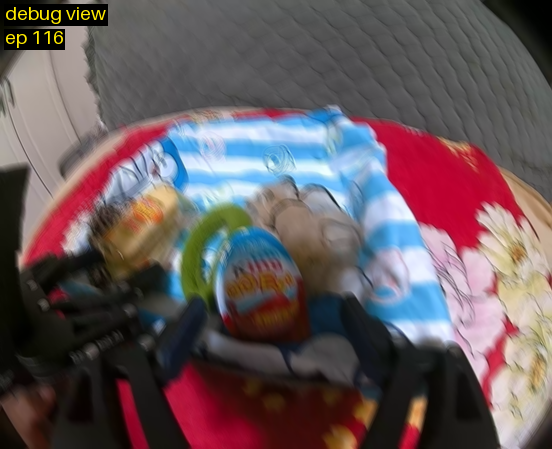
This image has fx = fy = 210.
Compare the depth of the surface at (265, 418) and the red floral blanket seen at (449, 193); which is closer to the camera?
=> It's the surface at (265, 418).
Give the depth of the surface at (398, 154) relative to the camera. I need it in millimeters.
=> 240 millimeters or so.
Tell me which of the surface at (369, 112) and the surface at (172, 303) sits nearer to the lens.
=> That would be the surface at (172, 303).
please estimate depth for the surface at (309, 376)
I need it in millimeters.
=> Close to 95 millimeters.
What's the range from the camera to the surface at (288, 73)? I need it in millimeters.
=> About 340 millimeters from the camera.
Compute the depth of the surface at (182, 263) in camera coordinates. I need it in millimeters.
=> The surface at (182, 263) sits about 162 millimeters away.
